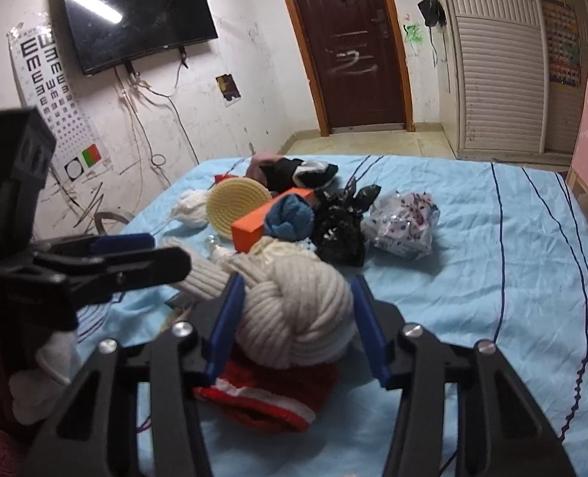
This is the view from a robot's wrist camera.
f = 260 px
Question: In the actual world, the red-and-white cloth at (267, 397) is how far from pixel (118, 296)? Tell me briefly.
Answer: Approximately 218 mm.

Question: Give me the range from the camera to the red-and-white cloth at (267, 397). Tell me briefly.
Answer: Somewhere near 108 mm.

Question: Is the black bag at (339, 223) at less than 100 mm from the camera? Return a boolean.
Answer: false

Question: distance from the blue-sheeted table at (484, 273) to the printed plastic bag at (405, 223)? Answer in a sentence.
Answer: It comes to 73 mm.

Question: For the log: distance between the black bag at (339, 223) and pixel (142, 303)? Tell me briefly.
Answer: approx 193 mm

Question: Which of pixel (201, 133) and pixel (436, 271) is the camera farther from? Answer in a sentence.
Answer: The farther one is pixel (201, 133).

